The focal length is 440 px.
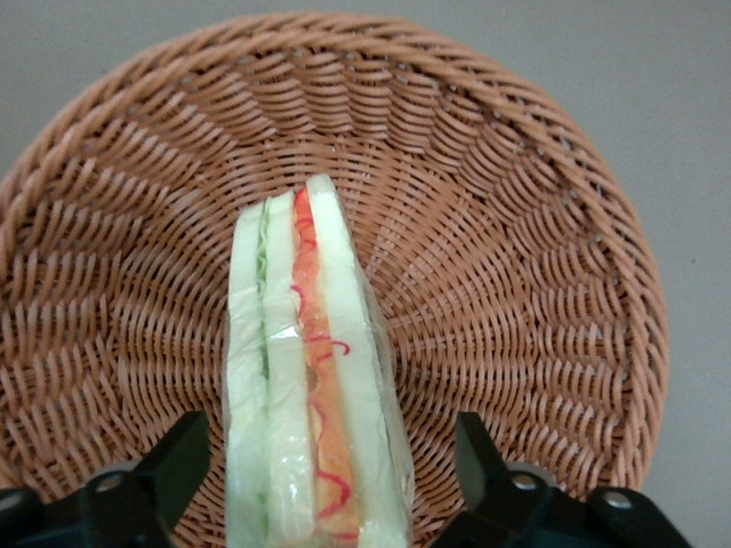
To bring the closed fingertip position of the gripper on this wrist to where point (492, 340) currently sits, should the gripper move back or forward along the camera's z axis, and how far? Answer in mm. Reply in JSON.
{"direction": "forward", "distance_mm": 63}

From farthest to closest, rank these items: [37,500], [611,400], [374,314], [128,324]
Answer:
[128,324], [611,400], [374,314], [37,500]

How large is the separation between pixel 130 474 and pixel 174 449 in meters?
0.014

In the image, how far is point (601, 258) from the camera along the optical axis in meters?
0.184

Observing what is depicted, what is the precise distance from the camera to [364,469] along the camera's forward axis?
0.124 metres

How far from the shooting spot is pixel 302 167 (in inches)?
8.43

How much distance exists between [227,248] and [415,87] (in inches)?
4.59

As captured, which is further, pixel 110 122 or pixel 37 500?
pixel 110 122

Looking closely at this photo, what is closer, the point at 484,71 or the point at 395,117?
the point at 484,71

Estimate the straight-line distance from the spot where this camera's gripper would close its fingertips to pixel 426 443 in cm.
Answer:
8.9

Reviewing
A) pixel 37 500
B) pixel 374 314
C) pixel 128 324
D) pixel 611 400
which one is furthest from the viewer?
pixel 128 324

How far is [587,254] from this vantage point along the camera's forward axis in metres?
0.189

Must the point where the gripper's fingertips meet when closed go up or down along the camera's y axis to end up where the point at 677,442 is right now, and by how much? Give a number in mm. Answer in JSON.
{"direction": "down", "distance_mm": 40}

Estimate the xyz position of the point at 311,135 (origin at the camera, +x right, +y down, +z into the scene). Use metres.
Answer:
(-0.028, -0.070, 0.215)

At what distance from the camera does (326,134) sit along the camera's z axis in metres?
0.216

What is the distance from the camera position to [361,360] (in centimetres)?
13.9

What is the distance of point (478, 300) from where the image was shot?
222 mm

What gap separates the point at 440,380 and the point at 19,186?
8.00 inches

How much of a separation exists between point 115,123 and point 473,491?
186mm

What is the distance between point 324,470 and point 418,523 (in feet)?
0.467

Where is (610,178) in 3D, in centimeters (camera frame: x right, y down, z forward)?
(9.6, -4.0, 17.5)

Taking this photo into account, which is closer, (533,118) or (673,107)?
(533,118)

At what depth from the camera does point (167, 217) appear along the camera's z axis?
0.713 feet

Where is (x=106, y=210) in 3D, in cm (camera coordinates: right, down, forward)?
(-11.9, -3.2, 20.1)

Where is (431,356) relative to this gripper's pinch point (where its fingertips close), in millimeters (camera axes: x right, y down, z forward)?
(44, -13, 63)

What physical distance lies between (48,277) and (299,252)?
0.397 ft

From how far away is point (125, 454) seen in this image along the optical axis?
225 millimetres
